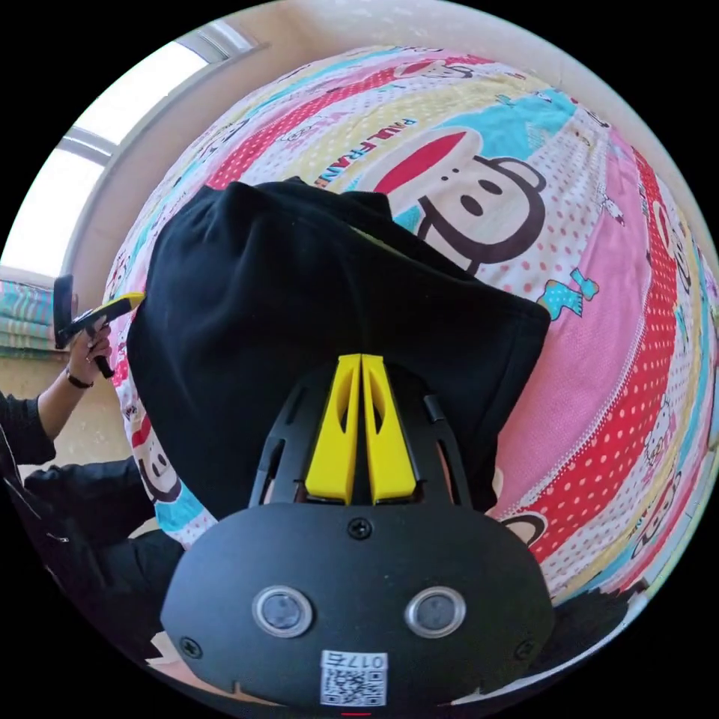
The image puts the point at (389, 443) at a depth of 7 centimetres.
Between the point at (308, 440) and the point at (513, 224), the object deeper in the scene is the point at (513, 224).
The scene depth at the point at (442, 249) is 14 centimetres.
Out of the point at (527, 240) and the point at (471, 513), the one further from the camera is the point at (527, 240).
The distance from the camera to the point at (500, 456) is 12 centimetres.
